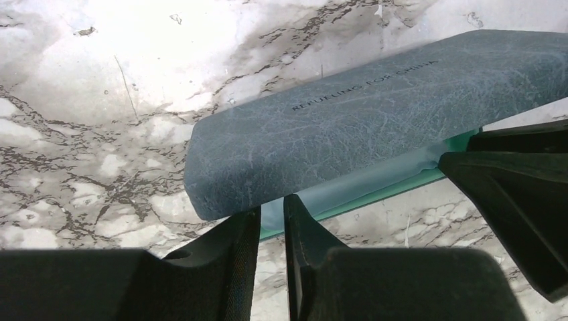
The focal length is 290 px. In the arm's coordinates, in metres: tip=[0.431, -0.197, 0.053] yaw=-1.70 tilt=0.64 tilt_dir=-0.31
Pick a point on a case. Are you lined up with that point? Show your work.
Case: at (375, 114)
Where the gripper would land if lowered straight down: (266, 179)
Offset right in the image: about 0.030 m
Offset up in the image: about 0.046 m
Image right, in the arm's axes = (cos(yaw), sin(yaw)) = (cos(-1.70), sin(-1.70)) = (-0.129, -0.992)
Image up, in the arm's axes = (-sin(yaw), cos(yaw)) = (0.992, -0.129)
Move = offset right * image right + offset up * image up = 0.030 * (-0.129, -0.992) + 0.046 * (0.992, -0.129) = (0.042, -0.036) m
Goal = tip + move = (0.431, -0.197) + (0.042, -0.036) = (0.473, -0.233) m
Distance to move = sqrt(0.042^2 + (-0.036)^2) = 0.055 m
Lined up (within 0.02 m)? 0.055 >= 0.02, so no
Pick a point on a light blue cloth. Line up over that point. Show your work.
Light blue cloth: at (349, 187)
Where the gripper would land if lowered straight down: (266, 179)
Offset right in the image: about 0.053 m
Offset up in the image: about -0.007 m
Image right, in the arm's axes = (cos(yaw), sin(yaw)) = (cos(-1.70), sin(-1.70)) = (-0.129, -0.992)
Image up, in the arm's axes = (-sin(yaw), cos(yaw)) = (0.992, -0.129)
Move = offset right * image right + offset up * image up = 0.053 * (-0.129, -0.992) + (-0.007) * (0.992, -0.129) = (-0.014, -0.052) m
Goal = tip + move = (0.431, -0.197) + (-0.014, -0.052) = (0.417, -0.249) m
Distance to move = sqrt((-0.014)^2 + (-0.052)^2) = 0.054 m
Lined up before moving (within 0.02 m)? 0.054 >= 0.02, so no
